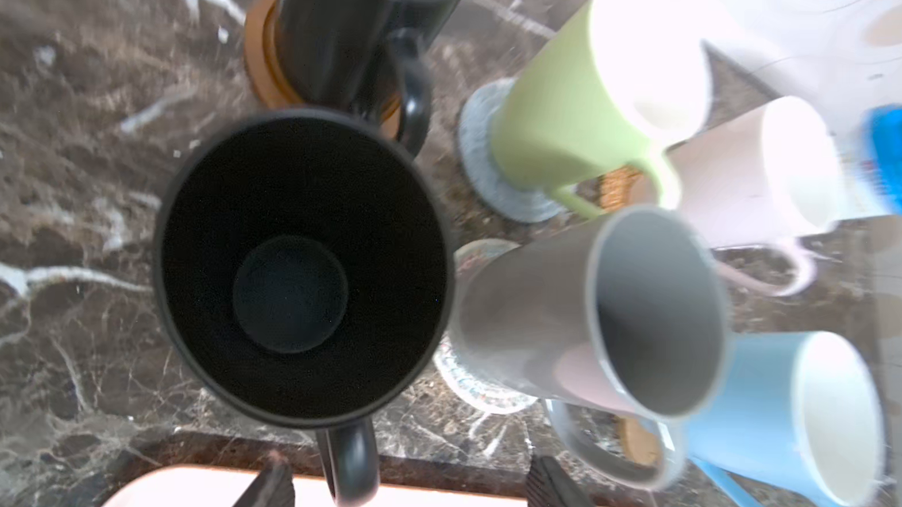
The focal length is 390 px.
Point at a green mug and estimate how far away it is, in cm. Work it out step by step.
Position in the image: (578, 115)
Edges: (529, 63), (694, 134)
Size in the image = √((694 - 529)² + (134 - 63)²) = 180 px
Actual size ≈ 9.2 cm
Depth = focal length × actual size / size in the image = 390 × 9.2 / 180 = 19.9 cm
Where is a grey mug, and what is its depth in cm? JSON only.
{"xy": [519, 312], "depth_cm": 17.5}
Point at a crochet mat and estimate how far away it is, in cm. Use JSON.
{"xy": [477, 157], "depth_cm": 27.0}
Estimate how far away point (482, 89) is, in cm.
28.3
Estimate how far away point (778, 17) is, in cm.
42.2
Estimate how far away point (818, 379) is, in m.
0.23
